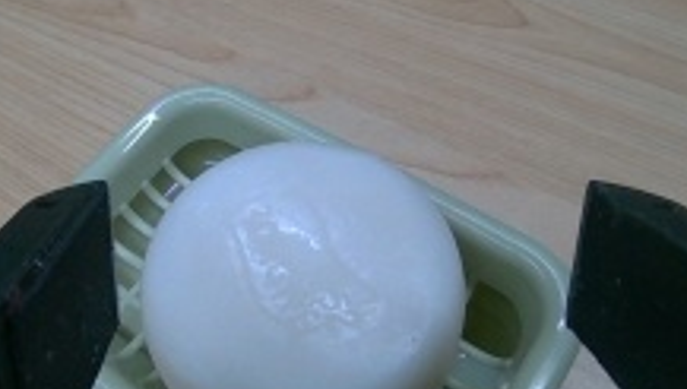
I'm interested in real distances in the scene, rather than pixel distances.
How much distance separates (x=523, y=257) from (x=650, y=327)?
0.07 meters

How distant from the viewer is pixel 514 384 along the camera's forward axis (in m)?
0.14

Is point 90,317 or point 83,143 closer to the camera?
point 90,317

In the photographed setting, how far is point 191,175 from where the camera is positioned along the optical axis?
0.622 ft

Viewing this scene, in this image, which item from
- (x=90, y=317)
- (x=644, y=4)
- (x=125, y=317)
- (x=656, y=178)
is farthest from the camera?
(x=644, y=4)

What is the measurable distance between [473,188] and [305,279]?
0.289 feet

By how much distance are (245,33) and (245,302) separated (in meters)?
0.14

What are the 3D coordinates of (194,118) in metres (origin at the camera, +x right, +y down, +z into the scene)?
(-0.041, -0.021, 0.184)

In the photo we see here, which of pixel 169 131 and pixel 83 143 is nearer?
pixel 169 131

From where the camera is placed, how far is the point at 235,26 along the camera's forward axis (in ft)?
0.80

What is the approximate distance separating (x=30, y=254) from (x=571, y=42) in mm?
202

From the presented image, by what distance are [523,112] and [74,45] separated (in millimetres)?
157

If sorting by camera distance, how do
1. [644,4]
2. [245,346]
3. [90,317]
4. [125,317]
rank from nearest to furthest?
[90,317] → [245,346] → [125,317] → [644,4]

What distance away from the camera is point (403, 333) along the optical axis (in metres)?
0.13

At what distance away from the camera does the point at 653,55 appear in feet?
0.76

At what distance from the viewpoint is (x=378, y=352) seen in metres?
0.12

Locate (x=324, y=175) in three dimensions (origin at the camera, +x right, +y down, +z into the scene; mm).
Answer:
(-4, -4, 143)

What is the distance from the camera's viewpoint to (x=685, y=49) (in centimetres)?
23.1

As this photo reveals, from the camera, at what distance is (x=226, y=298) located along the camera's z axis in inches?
5.07

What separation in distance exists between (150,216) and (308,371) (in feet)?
0.26

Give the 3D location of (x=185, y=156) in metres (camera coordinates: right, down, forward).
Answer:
(-0.044, -0.011, 0.188)

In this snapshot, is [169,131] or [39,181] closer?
[169,131]

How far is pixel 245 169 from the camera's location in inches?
5.66
